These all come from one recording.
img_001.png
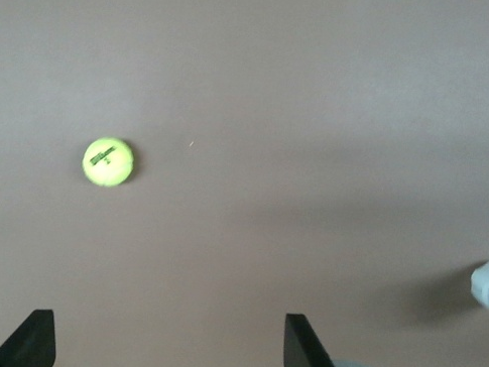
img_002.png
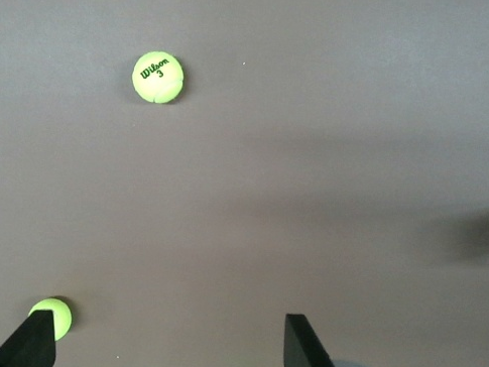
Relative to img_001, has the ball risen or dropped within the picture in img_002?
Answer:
Risen
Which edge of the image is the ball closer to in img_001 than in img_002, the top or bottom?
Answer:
Bottom
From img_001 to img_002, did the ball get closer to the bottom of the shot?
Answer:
No
